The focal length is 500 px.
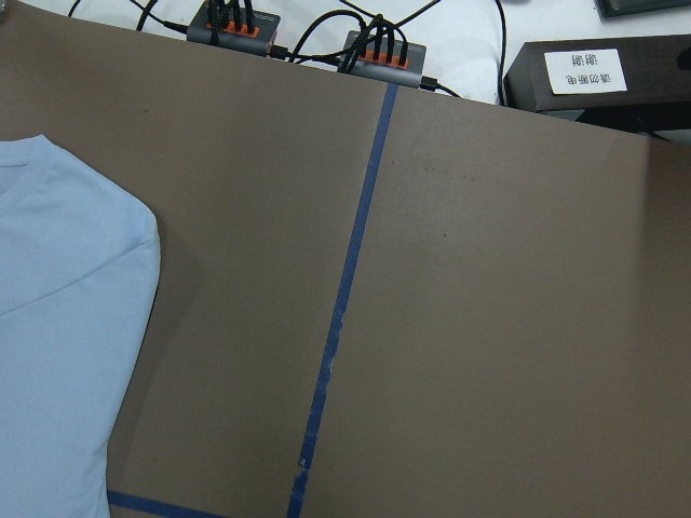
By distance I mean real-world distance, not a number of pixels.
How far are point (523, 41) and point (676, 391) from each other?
422 mm

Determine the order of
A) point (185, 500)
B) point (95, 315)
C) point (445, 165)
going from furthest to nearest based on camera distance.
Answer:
point (445, 165), point (95, 315), point (185, 500)

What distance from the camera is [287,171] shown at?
0.452 m

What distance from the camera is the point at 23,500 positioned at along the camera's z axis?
1.240 feet

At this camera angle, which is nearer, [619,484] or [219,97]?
[619,484]

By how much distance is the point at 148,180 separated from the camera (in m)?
0.447

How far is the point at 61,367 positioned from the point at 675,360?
1.688 feet

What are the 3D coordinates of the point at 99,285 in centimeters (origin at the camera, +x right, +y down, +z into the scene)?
(-21.0, 2.4, 42.4)

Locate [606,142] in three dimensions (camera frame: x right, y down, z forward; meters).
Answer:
(0.243, -0.107, 0.467)

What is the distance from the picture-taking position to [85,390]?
404mm

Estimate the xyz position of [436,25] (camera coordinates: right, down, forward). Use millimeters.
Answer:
(109, -281, 604)

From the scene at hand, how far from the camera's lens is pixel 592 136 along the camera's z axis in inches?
18.41

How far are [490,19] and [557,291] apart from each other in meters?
0.364

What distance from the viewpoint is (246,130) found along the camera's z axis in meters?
0.460

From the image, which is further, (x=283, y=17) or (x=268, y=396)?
(x=283, y=17)

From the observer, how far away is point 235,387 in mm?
409

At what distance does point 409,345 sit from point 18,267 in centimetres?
34.1

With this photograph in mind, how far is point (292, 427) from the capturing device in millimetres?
403

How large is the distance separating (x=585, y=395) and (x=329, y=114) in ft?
1.089

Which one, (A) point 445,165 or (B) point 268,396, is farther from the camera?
(A) point 445,165

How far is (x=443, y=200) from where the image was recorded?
1.476 feet

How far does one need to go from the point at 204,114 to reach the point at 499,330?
1.076 ft

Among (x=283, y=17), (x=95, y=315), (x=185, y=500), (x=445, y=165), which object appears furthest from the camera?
(x=283, y=17)
